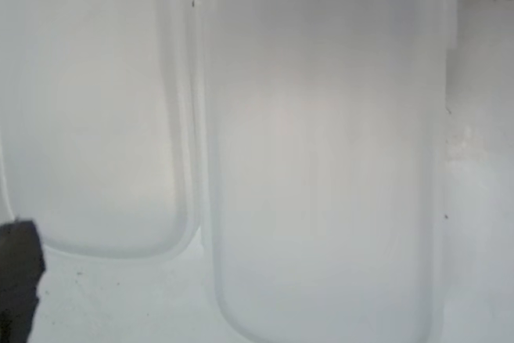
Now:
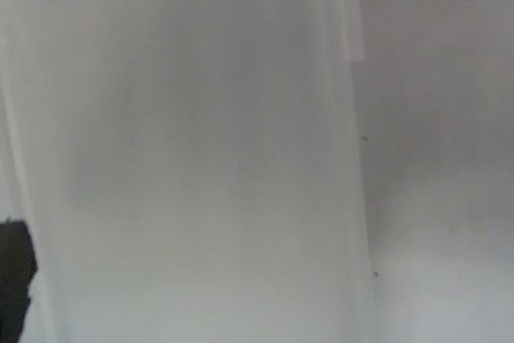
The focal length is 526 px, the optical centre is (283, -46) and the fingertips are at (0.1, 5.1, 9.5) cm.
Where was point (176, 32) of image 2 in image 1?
[318, 12]
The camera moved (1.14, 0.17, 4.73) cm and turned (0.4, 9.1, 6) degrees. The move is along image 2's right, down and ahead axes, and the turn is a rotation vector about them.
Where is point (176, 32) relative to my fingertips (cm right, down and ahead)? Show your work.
In image 1: (318, 12)
Lens distortion: small
Without the rotation = (318, 12) rotated by (-0.4, -9.1, -6) degrees = (241, 16)
Disparity in x = 241 - 176 = 65 px
Pixels from centre = 241 - 283 = -42 px
Depth = (focal length * move right - pixels from centre * move ahead) / disparity = (526 * 1.14 - (-42) * 4.73) / 65 = (599.64 - (-198.66)) / 65 = 798.3 / 65 = 12.3 cm
Right of the camera = (x - centre x) * depth / focal length = (176 - 283) * 12.3 / 526 = -2.5 cm
Down from the camera = (y - centre y) * depth / focal length = (32 - (-46)) * 12.3 / 526 = 1.8 cm
From the fingertips = (right, down, depth) - fingertips = (-2.5, 1.8, 12.3) - (0.1, 5.1, 9.5) = (-2.6, -3.3, 2.8) cm
Between the fingers? no
